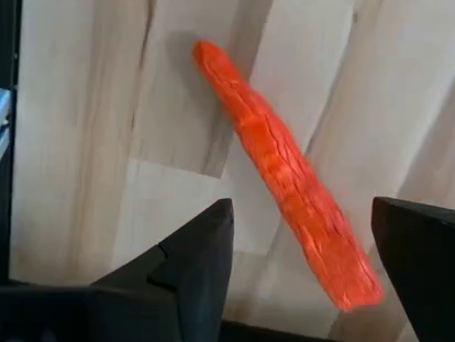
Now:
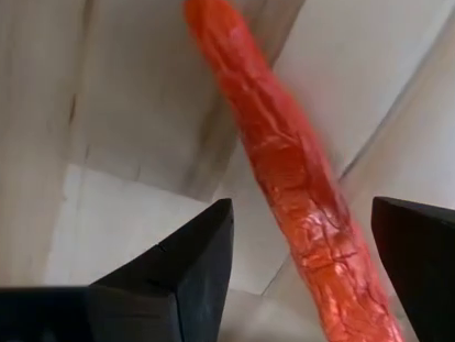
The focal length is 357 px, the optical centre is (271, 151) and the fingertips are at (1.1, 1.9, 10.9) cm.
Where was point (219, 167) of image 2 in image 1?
[223, 152]
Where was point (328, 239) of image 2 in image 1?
[298, 187]
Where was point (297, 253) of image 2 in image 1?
[280, 202]
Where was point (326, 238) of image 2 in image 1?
[297, 186]
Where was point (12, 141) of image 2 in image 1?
[97, 145]
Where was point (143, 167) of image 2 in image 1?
[175, 156]
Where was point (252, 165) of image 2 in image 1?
[243, 144]
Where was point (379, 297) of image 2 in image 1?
[344, 235]
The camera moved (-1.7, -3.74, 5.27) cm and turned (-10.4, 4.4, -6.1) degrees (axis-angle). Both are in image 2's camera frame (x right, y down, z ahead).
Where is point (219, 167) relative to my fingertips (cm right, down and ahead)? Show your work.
Match in image 1: (223, 152)
Lens distortion: small
With the camera's turn undone = (223, 152) rotated by (10.4, -4.4, 6.1) degrees = (197, 79)
Disparity in y = 79 - 167 = -88 px
Pixels from centre = 79 - 151 = -72 px
Depth = (focal length · move down - pixels from centre · move ahead) / disparity = (357 · (-3.74) - (-72) · 5.27) / (-88) = (-1335.18 - (-379.44)) / (-88) = -955.74 / (-88) = 10.9 cm
Right of the camera = (x - centre x) · depth / focal length = (219 - 271) · 10.9 / 357 = -1.6 cm
Down from the camera = (y - centre y) · depth / focal length = (167 - 151) · 10.9 / 357 = 0.5 cm
From the fingertips = (right, down, depth) - fingertips = (-1.6, 0.5, 10.9) - (1.1, 1.9, 10.9) = (-2.7, -1.4, 0.0) cm
Would the fingertips close on that exact spot? maybe
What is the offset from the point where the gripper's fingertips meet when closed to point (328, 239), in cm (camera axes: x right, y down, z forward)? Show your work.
Match in image 1: (298, 187)
Lens distortion: small
With the camera's turn undone = (298, 187) rotated by (10.4, -4.4, 6.1) degrees = (270, 123)
Disparity in y = 123 - 239 = -116 px
Pixels from centre = 123 - 151 = -28 px
Depth = (focal length · move down - pixels from centre · move ahead) / disparity = (357 · (-3.74) - (-28) · 5.27) / (-116) = (-1335.18 - (-147.56)) / (-116) = -1187.62 / (-116) = 10.2 cm
Right of the camera = (x - centre x) · depth / focal length = (328 - 271) · 10.2 / 357 = 1.6 cm
Down from the camera = (y - centre y) · depth / focal length = (239 - 151) · 10.2 / 357 = 2.5 cm
From the fingertips = (right, down, depth) - fingertips = (1.6, 2.5, 10.2) - (1.1, 1.9, 10.9) = (0.5, 0.6, -0.7) cm
Would the fingertips close on that exact spot? yes
